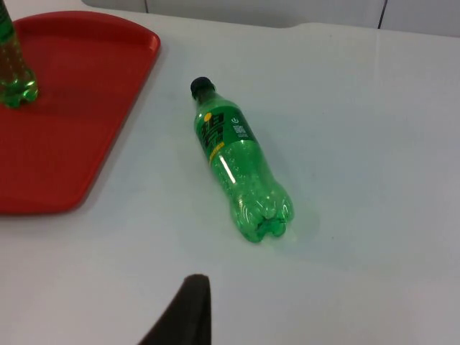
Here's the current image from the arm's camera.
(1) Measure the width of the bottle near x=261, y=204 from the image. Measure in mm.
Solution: About 57mm, judging by the image.
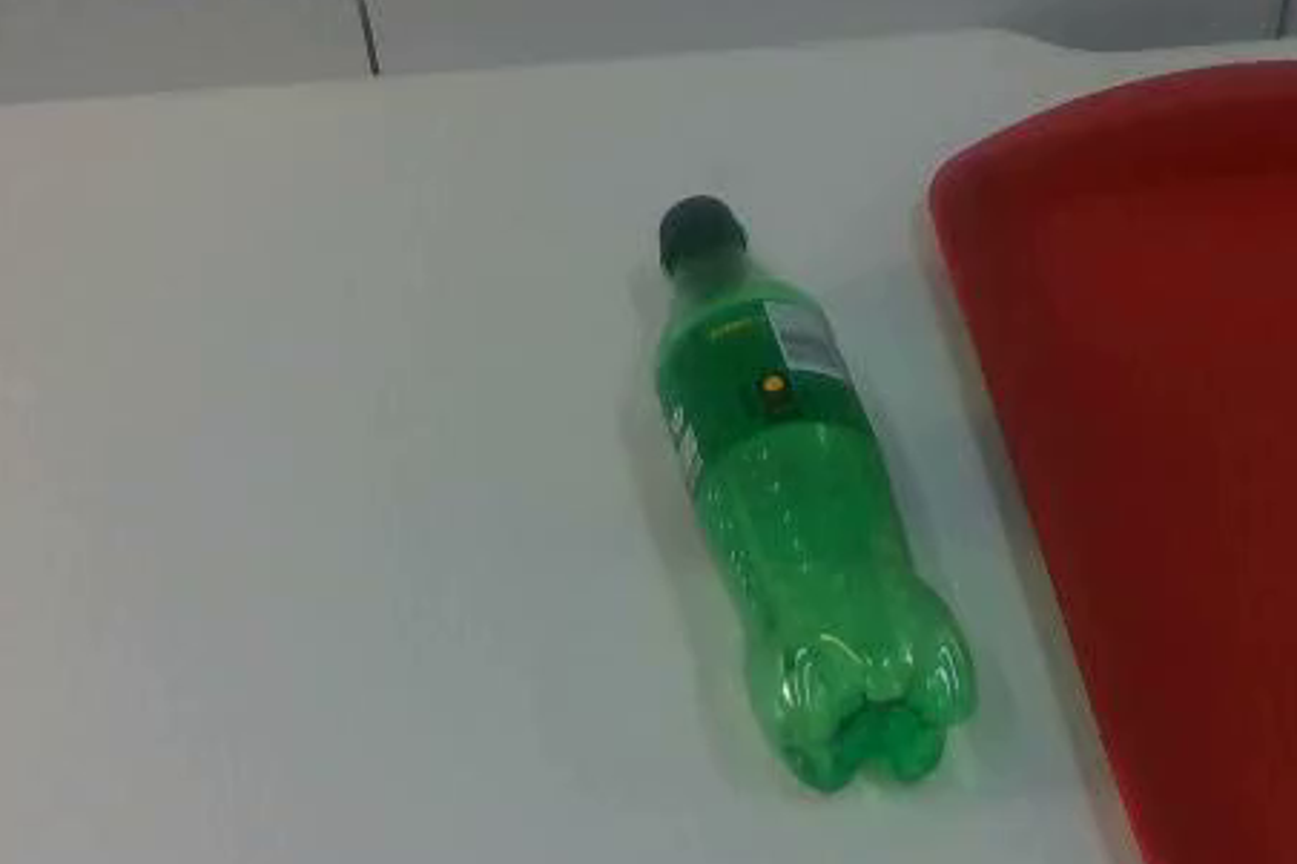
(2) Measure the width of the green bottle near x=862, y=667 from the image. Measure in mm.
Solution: About 56mm, judging by the image.
